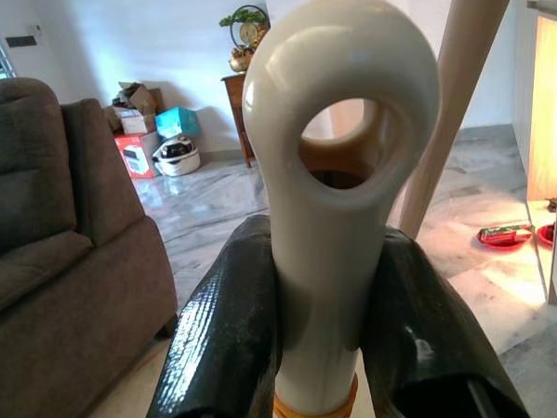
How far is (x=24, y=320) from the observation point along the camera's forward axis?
2.758 ft

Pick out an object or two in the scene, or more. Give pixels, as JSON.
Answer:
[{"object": "cream handle", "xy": [337, 130]}]

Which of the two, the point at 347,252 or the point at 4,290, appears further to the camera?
the point at 4,290

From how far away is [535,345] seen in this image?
0.94 meters

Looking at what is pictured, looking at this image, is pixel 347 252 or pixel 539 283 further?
pixel 539 283

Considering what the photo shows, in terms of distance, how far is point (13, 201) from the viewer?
88.4cm

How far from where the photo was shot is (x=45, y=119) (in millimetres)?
896

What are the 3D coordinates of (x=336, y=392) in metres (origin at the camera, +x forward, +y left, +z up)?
(0.093, -0.014, -0.045)

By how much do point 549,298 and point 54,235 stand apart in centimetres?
132.7

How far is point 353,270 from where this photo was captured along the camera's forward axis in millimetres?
68

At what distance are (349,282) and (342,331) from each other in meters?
0.01

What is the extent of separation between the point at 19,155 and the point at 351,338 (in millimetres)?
1012

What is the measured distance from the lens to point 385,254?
0.08m

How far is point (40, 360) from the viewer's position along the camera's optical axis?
2.854 ft

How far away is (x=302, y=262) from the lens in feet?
0.22

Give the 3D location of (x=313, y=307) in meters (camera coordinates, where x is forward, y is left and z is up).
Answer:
(0.073, -0.007, -0.019)

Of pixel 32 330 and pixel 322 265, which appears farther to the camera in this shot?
pixel 32 330

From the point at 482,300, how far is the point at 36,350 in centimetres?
117.4
